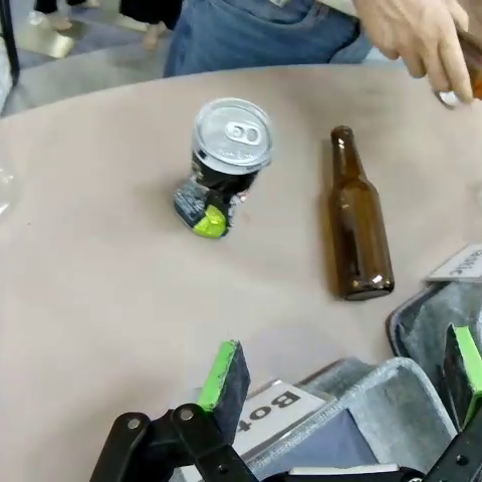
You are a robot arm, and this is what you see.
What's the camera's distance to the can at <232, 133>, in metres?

0.224 m

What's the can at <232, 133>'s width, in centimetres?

4.4 cm

